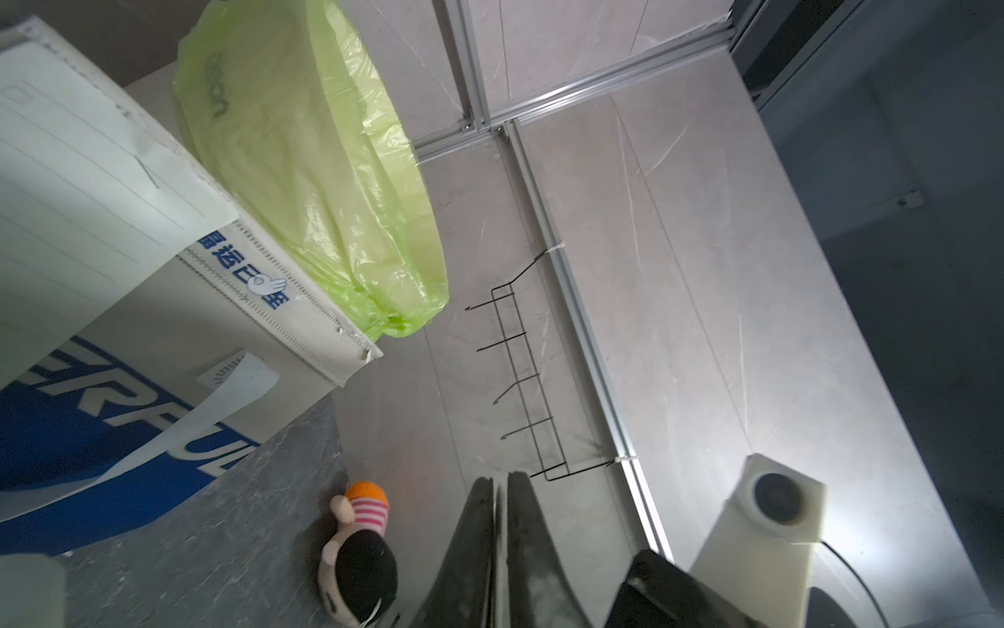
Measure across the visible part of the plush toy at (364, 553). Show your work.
Physical span ~ 8.8 cm
Edge pixels: (321, 559), (390, 551)
Span in pixels = sqrt((390 - 321)**2 + (559 - 551)**2) = 69 px
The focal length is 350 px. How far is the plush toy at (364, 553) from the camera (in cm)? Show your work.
Distance = focal length * physical span / span in pixels = 350 * 8.8 / 69 = 44.6 cm
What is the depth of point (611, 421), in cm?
62.4
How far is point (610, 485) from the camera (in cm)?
63.0
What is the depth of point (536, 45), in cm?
60.3
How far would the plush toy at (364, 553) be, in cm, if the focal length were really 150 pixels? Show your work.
Distance = focal length * physical span / span in pixels = 150 * 8.8 / 69 = 19.1 cm
